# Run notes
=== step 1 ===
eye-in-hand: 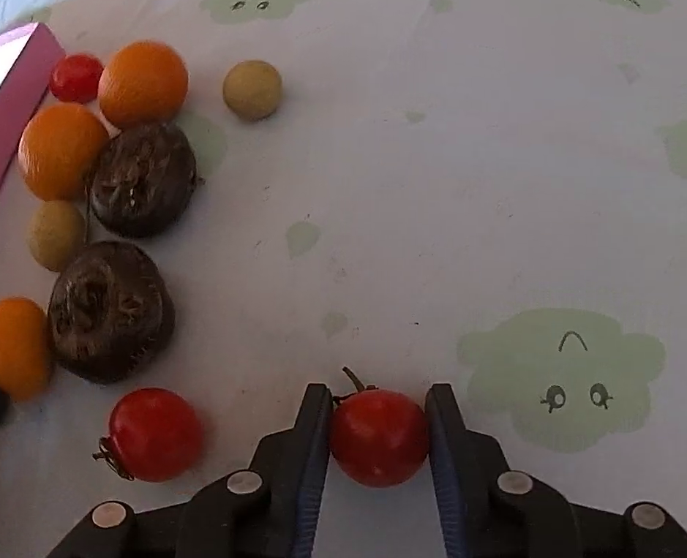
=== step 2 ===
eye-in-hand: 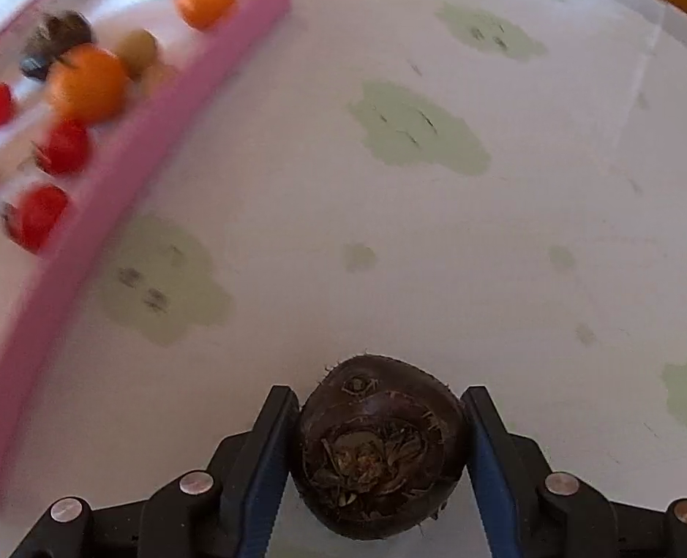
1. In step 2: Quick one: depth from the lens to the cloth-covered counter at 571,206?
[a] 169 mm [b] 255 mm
[a]
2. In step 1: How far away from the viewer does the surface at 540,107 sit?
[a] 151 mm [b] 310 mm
[a]
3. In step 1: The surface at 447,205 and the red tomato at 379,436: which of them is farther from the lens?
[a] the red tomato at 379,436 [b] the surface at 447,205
[b]
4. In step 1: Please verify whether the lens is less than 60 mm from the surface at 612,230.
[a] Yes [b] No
[b]
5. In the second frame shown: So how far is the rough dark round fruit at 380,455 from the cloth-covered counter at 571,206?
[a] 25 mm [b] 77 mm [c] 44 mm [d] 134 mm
[d]
